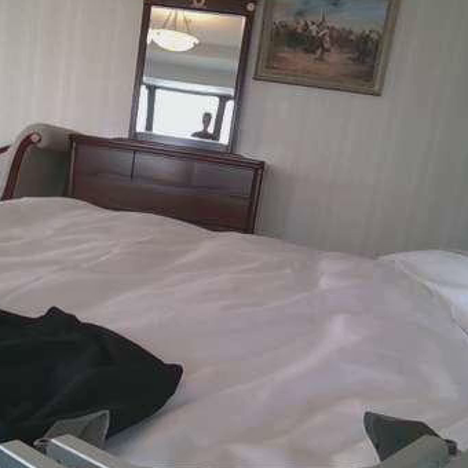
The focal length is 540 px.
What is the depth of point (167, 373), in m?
0.470
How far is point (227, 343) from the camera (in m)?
0.606
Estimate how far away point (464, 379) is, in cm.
60.3
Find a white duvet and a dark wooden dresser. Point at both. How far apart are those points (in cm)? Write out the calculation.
White duvet: pixel (293, 339), depth ≈ 66.3 cm
Dark wooden dresser: pixel (201, 187), depth ≈ 313.5 cm
Gap in the image plane ≈ 71.6 cm
Depth gap = 313.5 − 66.3 = 247.2 cm
Distance = √(gap in the image plane² + depth gap²) = √(71.6² + 247.2²) = 257.4 cm
